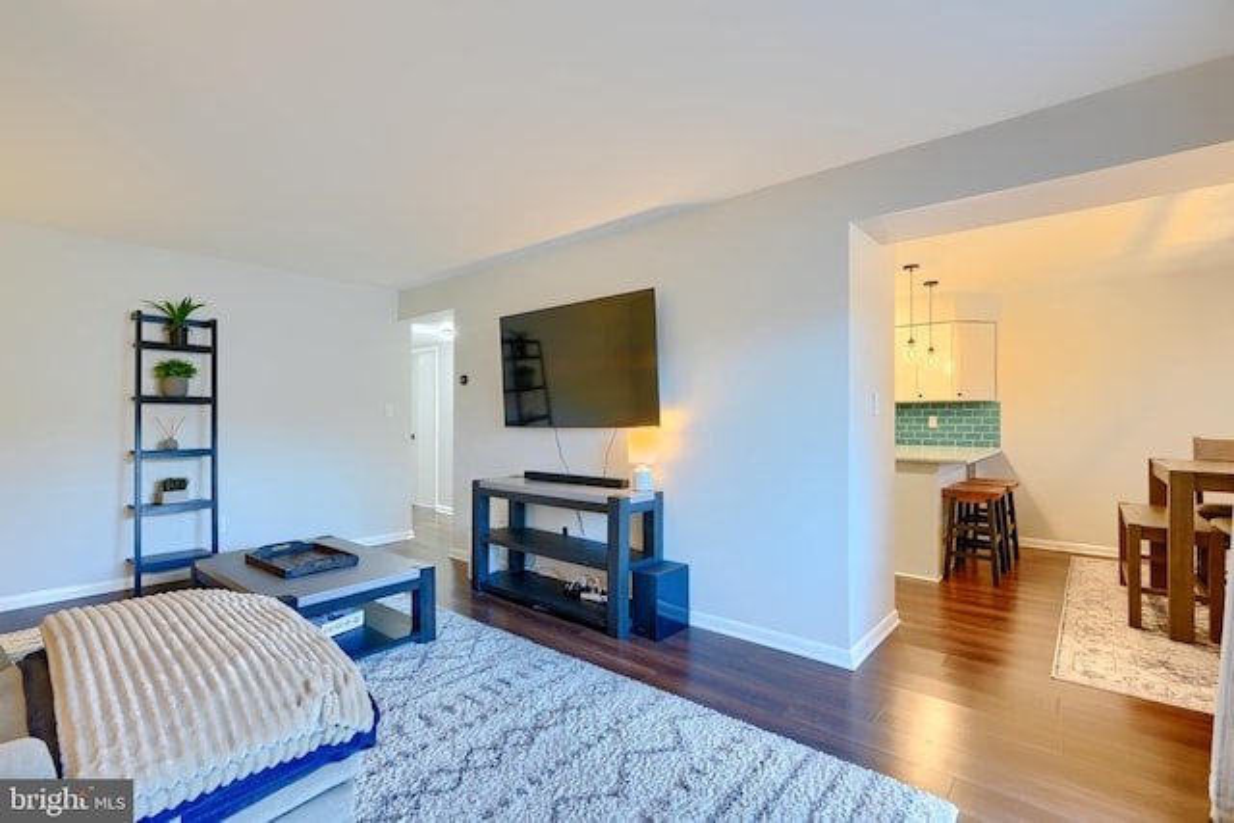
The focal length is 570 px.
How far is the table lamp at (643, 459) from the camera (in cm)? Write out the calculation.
Opposite edges: (643, 427), (643, 492)
Physical span ≈ 36.8 cm
Apparent span = 492 − 427 = 65 px
Depth = focal length × physical span / apparent span = 570 × 36.8 / 65 = 322.7 cm
